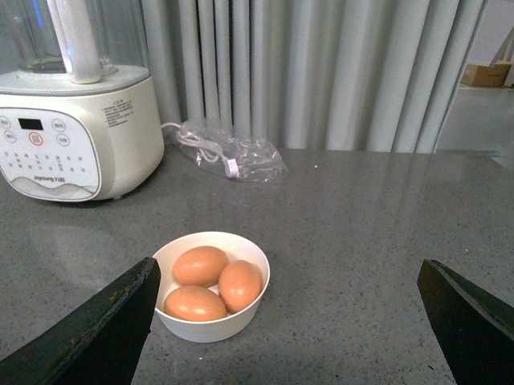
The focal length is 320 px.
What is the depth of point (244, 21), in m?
0.563
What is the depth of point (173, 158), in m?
0.647
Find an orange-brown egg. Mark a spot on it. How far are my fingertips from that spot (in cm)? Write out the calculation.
Where the fingertips would meet: at (282, 268), depth ≈ 10.0 cm
Orange-brown egg: at (198, 266), depth ≈ 32.0 cm
Forward = object depth - fingertip depth = 32.0 - 10.0 = 22.0 cm
Right of the fingertips ≈ -6.7 cm
Down from the fingertips ≈ 4.8 cm
Straight-line distance = sqrt(forward^2 + right^2 + down^2) = sqrt(22.0^2 + (-6.7)^2 + 4.8^2) = 23.5 cm
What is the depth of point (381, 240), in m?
0.423
